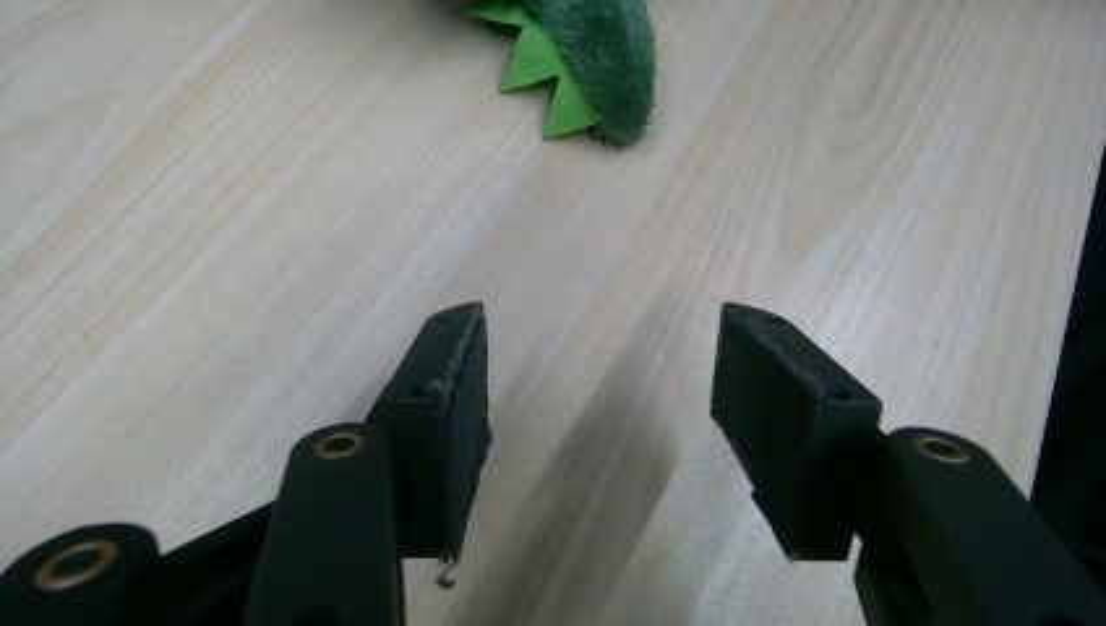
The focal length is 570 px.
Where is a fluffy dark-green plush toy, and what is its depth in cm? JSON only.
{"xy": [585, 37], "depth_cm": 13.7}
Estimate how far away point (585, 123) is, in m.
0.147
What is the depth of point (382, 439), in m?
0.067
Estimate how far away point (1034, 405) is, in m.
0.134
